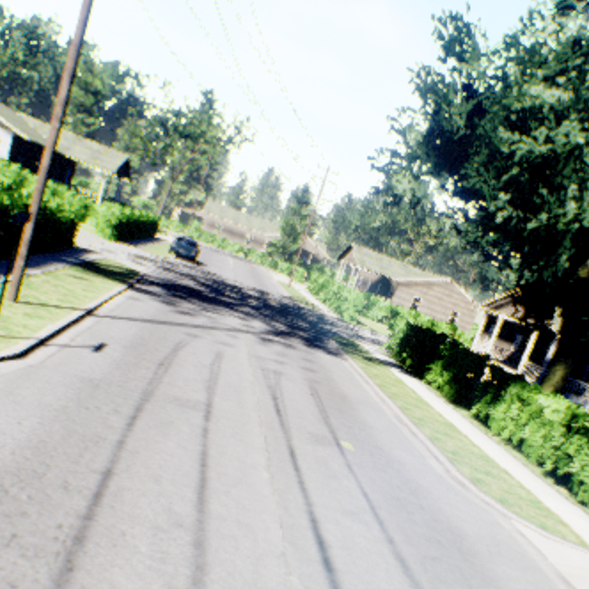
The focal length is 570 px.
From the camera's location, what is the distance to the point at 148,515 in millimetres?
6455

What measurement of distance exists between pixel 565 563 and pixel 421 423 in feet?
23.2

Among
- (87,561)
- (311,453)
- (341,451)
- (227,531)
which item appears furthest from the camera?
(341,451)

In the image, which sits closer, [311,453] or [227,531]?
[227,531]

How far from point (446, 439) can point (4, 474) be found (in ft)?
36.2

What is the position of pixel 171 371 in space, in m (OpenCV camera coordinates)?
(-2.63, 1.81, 12.93)

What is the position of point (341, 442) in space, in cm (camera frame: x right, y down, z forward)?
(103, 317, 1161)

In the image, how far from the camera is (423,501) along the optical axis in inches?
375

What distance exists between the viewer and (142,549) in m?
5.75

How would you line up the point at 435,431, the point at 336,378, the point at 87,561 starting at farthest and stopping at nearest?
1. the point at 336,378
2. the point at 435,431
3. the point at 87,561

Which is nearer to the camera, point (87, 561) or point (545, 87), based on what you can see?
point (87, 561)

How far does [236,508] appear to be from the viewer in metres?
7.25

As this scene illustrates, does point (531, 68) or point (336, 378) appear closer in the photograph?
point (531, 68)

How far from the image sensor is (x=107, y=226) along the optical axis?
38362 mm

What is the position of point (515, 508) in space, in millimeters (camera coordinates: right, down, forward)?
(4475, 4333, 10470)

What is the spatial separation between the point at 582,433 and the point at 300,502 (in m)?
10.4

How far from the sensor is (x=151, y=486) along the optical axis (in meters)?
7.17

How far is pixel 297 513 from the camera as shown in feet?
24.9

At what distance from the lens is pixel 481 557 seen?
785cm

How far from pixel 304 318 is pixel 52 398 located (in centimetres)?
2471

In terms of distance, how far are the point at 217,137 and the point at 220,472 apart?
6741 cm

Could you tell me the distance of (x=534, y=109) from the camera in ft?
45.1

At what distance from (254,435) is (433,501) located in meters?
3.51
